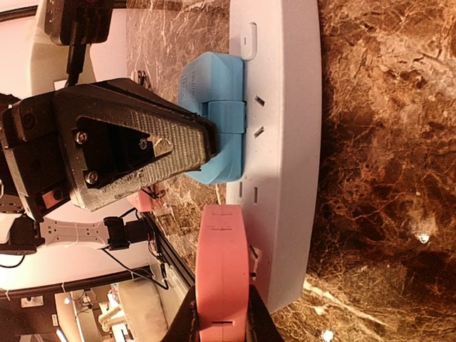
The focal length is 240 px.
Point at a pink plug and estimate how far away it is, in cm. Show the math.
Pixel: (223, 256)
Endpoints: (195, 273), (249, 273)
Apparent size = 249 - 195 = 54 px
Physical size ≈ 1.7 cm
Distance = focal length · physical size / apparent size = 240 · 1.7 / 54 = 7.6 cm
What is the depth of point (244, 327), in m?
0.073
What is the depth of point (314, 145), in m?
0.099
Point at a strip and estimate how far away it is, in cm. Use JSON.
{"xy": [282, 142], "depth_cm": 9.2}
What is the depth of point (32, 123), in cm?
9.0
